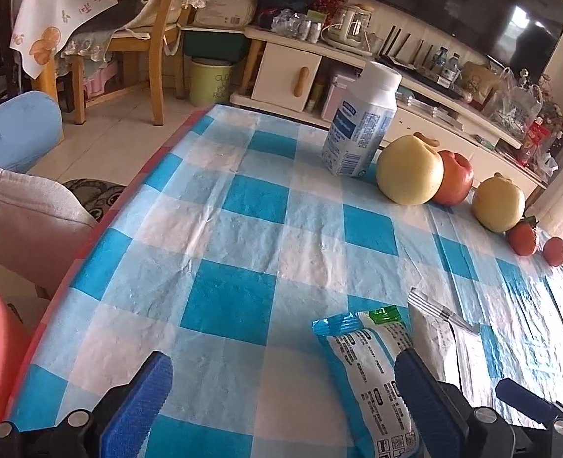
Tell me the distance from the camera to pixel (96,234). Report lengths in centimetres. Reply in plain English. Answer: Looking through the camera, pixel (96,234) is about 20.4cm away.
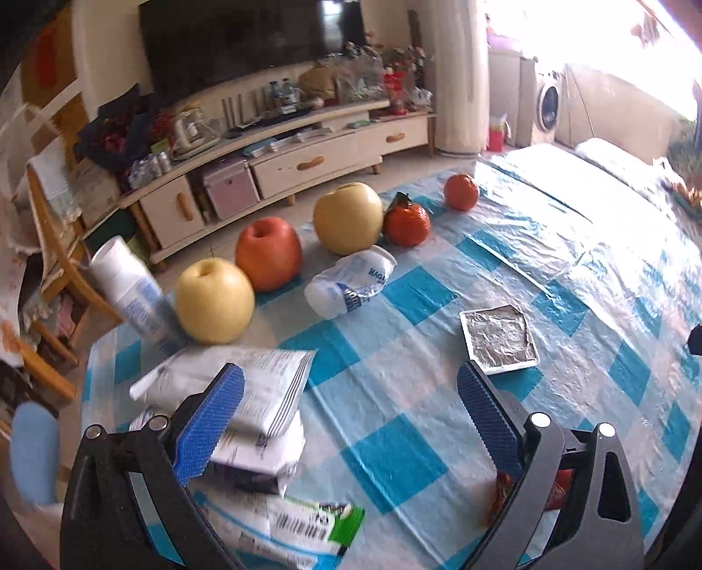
Tell me the distance from the camera to pixel (506,357). Report lengths in centimetres. Reply in plain English. Answer: Looking through the camera, pixel (506,357) is about 18.7cm away.
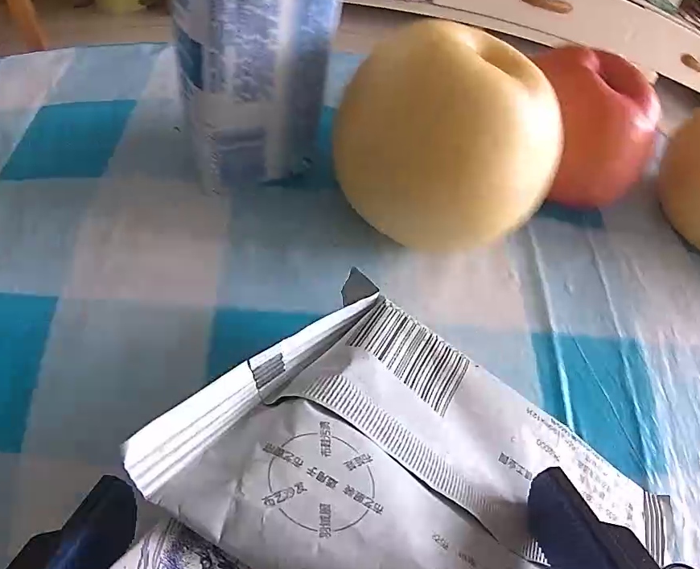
Tell me the distance from the camera to pixel (571,322). Report lengths in centimetres. Reply in plain English. Answer: Looking through the camera, pixel (571,322) is about 17.7cm away.
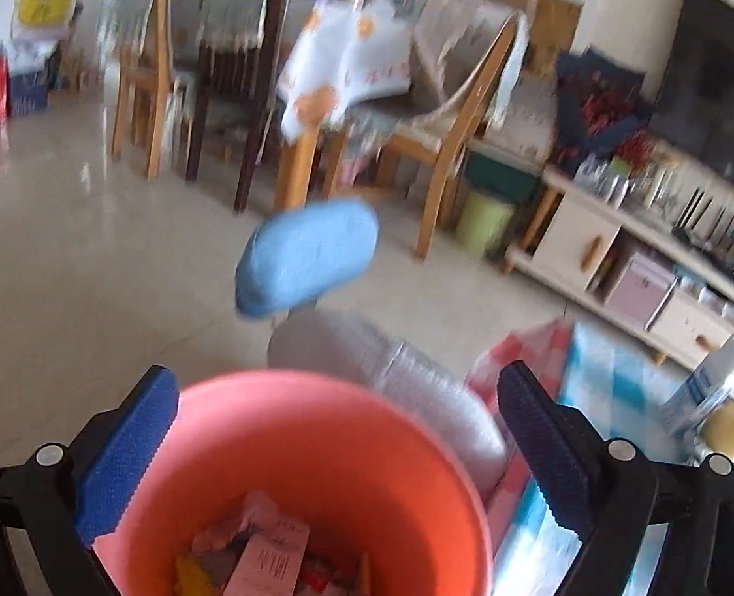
Tell me the distance from the camera to pixel (456,467). Report lengths in centimetres. Reply in plain English. Answer: Looking through the camera, pixel (456,467) is about 22.2cm away.
